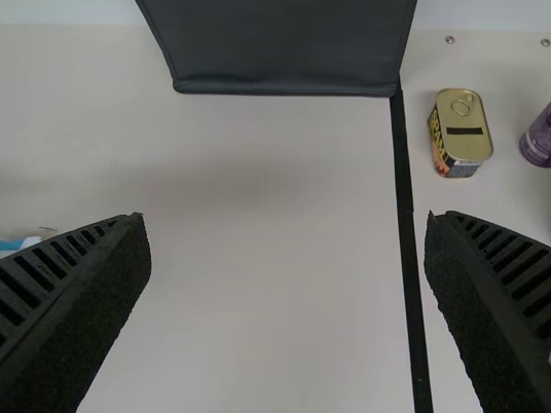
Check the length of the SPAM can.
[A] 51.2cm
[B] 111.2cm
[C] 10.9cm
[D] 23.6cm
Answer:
C
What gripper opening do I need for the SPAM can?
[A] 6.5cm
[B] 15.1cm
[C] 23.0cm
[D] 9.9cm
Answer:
A
